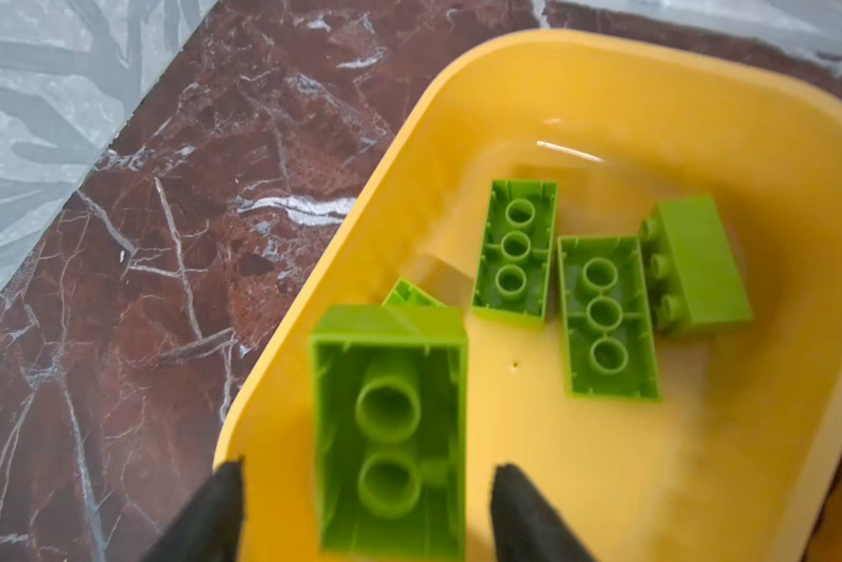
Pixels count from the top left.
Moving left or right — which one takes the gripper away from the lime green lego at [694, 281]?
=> Left.
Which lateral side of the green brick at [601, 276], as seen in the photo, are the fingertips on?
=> Left.
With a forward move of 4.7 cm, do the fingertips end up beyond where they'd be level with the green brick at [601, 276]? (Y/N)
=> N.
